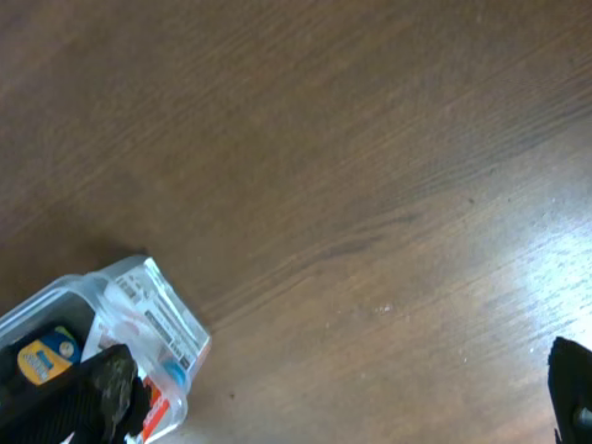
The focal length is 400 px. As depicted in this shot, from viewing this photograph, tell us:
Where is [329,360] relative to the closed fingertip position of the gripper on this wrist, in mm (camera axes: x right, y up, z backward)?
(25, -95, -278)

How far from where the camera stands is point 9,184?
0.379 meters

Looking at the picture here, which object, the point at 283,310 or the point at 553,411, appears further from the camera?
the point at 283,310

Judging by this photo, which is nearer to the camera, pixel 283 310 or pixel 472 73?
pixel 472 73

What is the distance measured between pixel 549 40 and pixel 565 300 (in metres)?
0.214

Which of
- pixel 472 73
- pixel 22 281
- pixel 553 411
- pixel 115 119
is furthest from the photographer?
pixel 22 281

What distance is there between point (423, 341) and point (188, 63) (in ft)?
1.026

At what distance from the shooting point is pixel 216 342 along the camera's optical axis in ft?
1.265

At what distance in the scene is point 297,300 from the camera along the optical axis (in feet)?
1.193

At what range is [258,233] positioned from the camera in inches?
13.96

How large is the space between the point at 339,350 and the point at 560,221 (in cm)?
22.2

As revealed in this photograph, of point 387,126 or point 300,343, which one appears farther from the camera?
point 300,343

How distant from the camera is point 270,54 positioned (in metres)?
0.319

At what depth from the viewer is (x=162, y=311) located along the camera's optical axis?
322 mm

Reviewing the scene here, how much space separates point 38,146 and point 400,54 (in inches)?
12.53

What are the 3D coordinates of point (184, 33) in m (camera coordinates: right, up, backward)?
(-0.088, 0.151, -0.326)

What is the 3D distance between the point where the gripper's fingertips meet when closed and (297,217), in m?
0.254

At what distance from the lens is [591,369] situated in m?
0.072

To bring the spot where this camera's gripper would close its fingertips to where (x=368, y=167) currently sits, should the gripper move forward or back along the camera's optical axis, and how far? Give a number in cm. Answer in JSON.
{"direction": "forward", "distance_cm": 23.3}

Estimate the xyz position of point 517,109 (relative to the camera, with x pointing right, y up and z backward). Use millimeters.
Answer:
(174, 88, -299)

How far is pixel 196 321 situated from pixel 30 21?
11.18 inches

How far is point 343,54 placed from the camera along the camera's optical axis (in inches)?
12.24

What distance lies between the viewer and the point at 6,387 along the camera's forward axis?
0.325 meters

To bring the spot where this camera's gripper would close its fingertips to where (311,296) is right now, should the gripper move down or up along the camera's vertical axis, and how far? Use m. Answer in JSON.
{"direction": "down", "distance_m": 0.033}

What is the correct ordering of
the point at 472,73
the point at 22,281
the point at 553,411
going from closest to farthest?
the point at 553,411, the point at 472,73, the point at 22,281

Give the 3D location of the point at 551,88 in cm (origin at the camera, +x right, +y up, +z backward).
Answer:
(19.7, 10.3, -29.2)

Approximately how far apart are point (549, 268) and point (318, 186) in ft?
0.683
